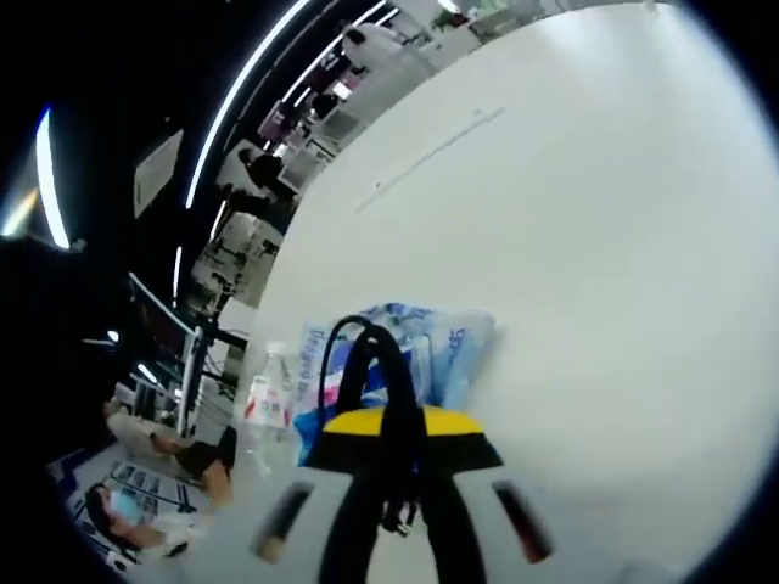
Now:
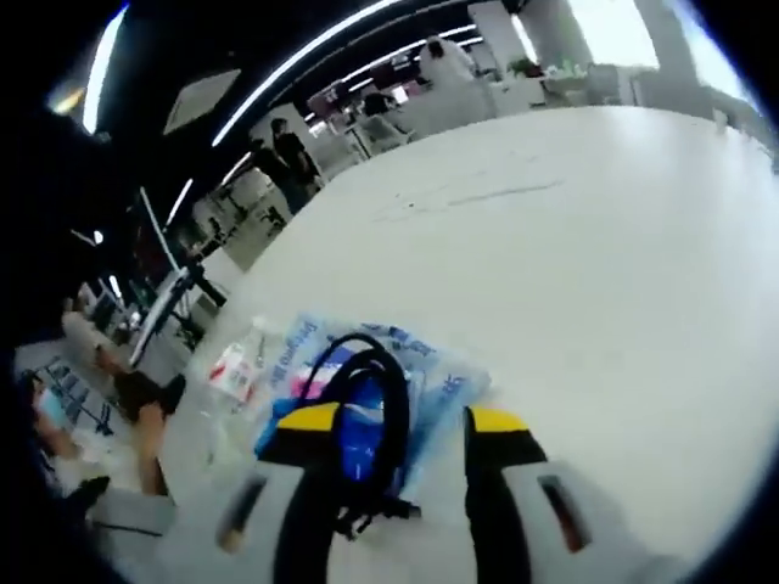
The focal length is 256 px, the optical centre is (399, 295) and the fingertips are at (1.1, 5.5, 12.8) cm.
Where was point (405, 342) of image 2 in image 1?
[403, 313]
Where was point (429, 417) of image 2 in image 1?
[442, 381]
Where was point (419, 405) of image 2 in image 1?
[430, 372]
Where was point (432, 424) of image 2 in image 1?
[446, 387]
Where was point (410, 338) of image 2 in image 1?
[407, 308]
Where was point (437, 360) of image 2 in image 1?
[434, 320]
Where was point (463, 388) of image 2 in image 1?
[465, 342]
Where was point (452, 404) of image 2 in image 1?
[460, 360]
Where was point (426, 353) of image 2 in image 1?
[423, 316]
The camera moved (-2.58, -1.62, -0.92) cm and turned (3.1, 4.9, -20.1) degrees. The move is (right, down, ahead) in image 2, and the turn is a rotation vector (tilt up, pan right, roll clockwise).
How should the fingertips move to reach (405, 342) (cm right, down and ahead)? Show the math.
Same point in image 1: (403, 313)
Lens distortion: small
Corrected for the turn = (403, 313) rotated by (-3.1, -4.9, 20.1) degrees = (373, 323)
Shift in x = 373 − 405 = -32 px
Pixels from centre = 373 − 399 = -26 px
Depth = (focal length × move right − pixels from centre × move ahead) / shift = (256 × (-2.58) − (-26) × (-0.92)) / (-32) = (-660.48 − 23.92) / (-32) = -684.4 / (-32) = 21.4 cm
Right of the camera = (x − centre x) × depth / focal length = (405 − 399) × 21.4 / 256 = 0.5 cm
Down from the camera = (y − centre y) × depth / focal length = (342 − 295) × 21.4 / 256 = 3.9 cm
Offset = (right, down, depth) − fingertips = (0.5, 3.9, 21.4) − (1.1, 5.5, 12.8) = (-0.6, -1.6, 8.6) cm
Is that point where the fingertips would close? no
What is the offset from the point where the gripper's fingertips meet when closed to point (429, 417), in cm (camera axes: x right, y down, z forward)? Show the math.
Same point in image 1: (442, 381)
Lens distortion: small
Corrected for the turn = (442, 381) rotated by (-3.1, -4.9, 20.1) degrees = (386, 402)
Shift in x = 386 − 429 = -43 px
Pixels from centre = 386 − 399 = -13 px
Depth = (focal length × move right − pixels from centre × move ahead) / shift = (256 × (-2.58) − (-13) × (-0.92)) / (-43) = (-660.48 − 11.96) / (-43) = -672.44 / (-43) = 15.6 cm
Right of the camera ≈ 2.0 cm
Down from the camera ≈ 8.2 cm
Offset = (right, down, depth) − fingertips = (2.0, 8.2, 15.6) − (1.1, 5.5, 12.8) = (0.9, 2.7, 2.8) cm
Is that point where the fingertips would close? no
